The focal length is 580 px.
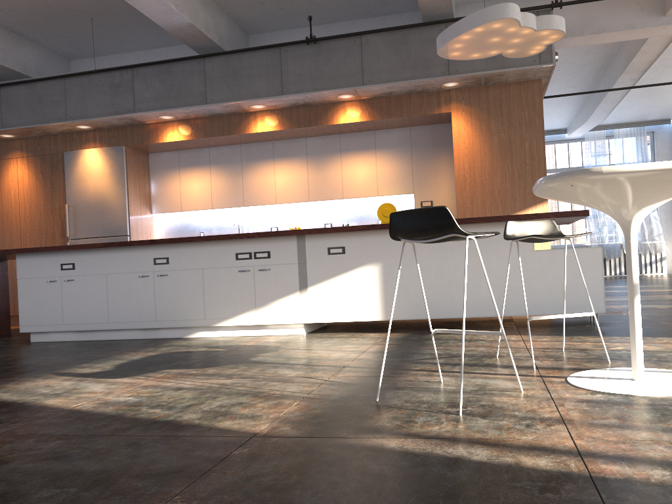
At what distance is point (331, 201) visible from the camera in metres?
8.25

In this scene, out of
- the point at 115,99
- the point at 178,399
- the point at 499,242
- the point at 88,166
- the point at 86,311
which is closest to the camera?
the point at 178,399

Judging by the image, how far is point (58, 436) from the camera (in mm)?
2246

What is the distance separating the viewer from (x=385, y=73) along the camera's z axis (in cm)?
679

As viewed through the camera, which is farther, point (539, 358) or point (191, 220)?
point (191, 220)

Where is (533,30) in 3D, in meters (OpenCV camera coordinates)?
(1.56, -2.12, 5.27)

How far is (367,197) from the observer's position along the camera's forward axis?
7963 millimetres

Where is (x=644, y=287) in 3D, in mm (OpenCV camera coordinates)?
(4748, 385, 9715)

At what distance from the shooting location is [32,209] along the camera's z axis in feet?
27.4

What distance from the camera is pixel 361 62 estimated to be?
22.5 ft

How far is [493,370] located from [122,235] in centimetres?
639

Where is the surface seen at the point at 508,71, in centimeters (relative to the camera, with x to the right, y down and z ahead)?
(166, -218, 655)

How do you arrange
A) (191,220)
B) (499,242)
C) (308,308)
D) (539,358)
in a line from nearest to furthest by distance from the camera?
(539,358), (499,242), (308,308), (191,220)

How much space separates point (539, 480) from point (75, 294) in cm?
542

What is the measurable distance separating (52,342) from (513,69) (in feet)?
18.6

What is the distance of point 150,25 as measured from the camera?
25.5 feet

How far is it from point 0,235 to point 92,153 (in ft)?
6.33

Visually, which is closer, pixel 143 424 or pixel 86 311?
pixel 143 424

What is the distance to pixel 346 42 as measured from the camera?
6.88 m

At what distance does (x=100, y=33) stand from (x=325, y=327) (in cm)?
536

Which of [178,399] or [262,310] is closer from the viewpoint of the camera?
[178,399]

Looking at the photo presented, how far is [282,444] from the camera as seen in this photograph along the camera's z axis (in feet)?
6.53

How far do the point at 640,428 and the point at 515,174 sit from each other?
534 cm
